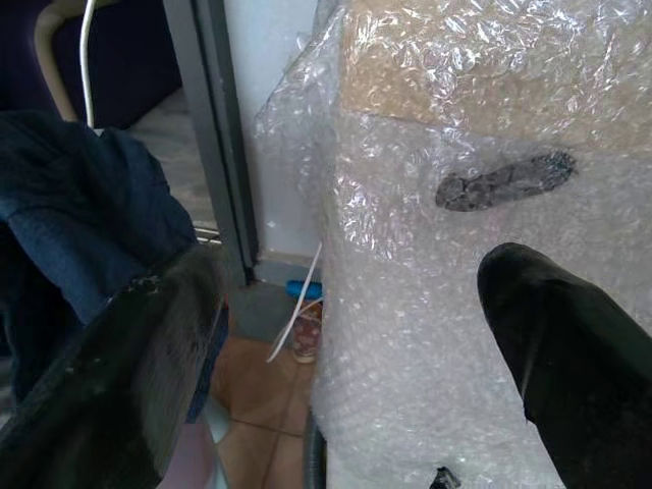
Question: Depth ordering question: point (418, 264) in front of point (599, 128) relative to the camera? Answer in JSON.
Answer: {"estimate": false}

Question: How far away does point (615, 250) sit from the point where this was shot? Give it in cm. Answer in JSON.
Answer: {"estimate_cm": 17.4}

Question: Between point (427, 114) and point (158, 178), which is nearer the lens? Answer in JSON.
Answer: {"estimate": "point (427, 114)"}

Question: depth check: point (444, 291) beyond point (250, 470)? Answer in JSON.
Answer: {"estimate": false}

